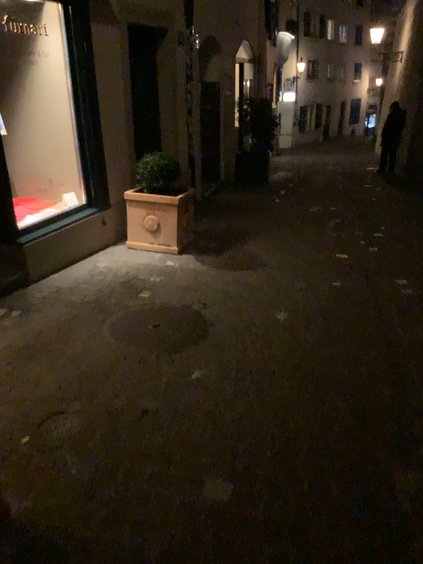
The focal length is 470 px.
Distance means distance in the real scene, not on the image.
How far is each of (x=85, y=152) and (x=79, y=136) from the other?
146 mm

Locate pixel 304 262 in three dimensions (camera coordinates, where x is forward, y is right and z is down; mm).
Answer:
(4340, 862, -126)

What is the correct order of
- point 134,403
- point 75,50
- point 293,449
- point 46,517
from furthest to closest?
1. point 75,50
2. point 134,403
3. point 293,449
4. point 46,517

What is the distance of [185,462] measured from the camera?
6.28ft

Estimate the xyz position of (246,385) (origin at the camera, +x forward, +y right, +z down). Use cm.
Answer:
(246, 19, 57)

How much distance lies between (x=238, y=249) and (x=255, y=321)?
5.37ft

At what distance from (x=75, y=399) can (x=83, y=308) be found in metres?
1.08

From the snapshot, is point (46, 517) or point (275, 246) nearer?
point (46, 517)

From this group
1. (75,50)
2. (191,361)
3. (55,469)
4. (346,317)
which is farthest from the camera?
(75,50)

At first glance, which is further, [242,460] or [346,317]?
[346,317]

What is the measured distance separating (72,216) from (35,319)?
4.63 feet

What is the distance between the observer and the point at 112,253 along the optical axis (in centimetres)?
448

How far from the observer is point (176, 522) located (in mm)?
1650

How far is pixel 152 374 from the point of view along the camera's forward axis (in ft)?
8.35

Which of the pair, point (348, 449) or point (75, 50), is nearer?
point (348, 449)

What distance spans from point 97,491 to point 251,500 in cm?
58

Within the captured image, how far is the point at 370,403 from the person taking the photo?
7.61 feet

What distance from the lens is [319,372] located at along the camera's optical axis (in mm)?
2582

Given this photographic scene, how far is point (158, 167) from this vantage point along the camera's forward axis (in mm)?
4484

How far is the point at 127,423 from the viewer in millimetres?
2148

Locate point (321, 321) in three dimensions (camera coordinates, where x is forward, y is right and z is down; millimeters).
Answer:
(3168, 748, 309)

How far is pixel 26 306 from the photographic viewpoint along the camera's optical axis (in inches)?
131

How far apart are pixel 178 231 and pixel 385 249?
6.93 feet
